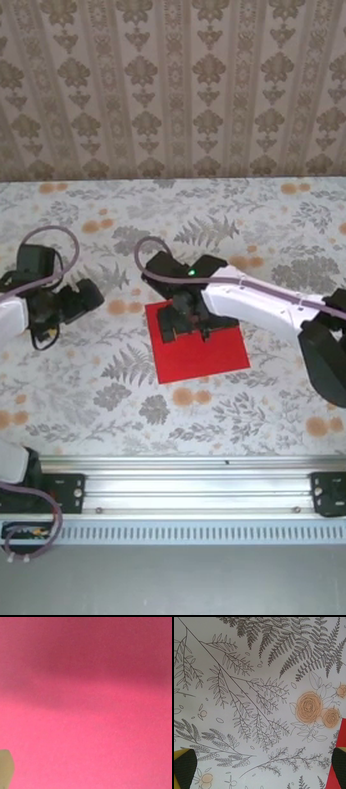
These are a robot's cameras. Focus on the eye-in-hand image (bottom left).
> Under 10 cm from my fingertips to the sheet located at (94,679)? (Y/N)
Y
